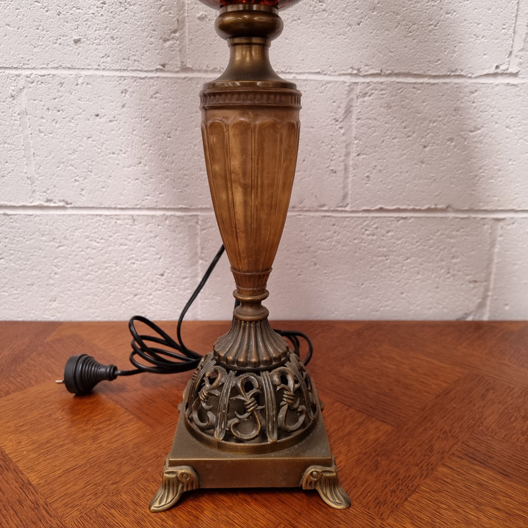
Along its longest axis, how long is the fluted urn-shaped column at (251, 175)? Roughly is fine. About 32 cm.
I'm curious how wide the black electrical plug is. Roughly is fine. My estimate is 4 cm.
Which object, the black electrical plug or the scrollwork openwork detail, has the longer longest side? my pick is the scrollwork openwork detail
